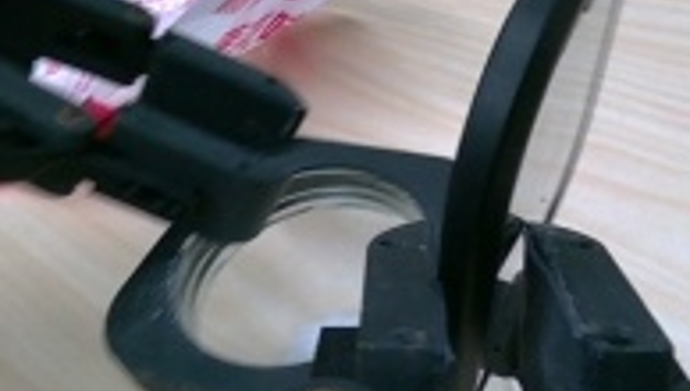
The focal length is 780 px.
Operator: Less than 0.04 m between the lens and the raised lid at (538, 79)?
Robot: No.
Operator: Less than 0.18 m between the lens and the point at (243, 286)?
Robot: No.
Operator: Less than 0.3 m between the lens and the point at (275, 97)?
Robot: Yes.
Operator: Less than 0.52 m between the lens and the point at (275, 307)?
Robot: Yes.
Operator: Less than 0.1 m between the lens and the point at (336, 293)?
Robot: No.
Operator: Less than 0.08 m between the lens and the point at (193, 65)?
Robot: No.
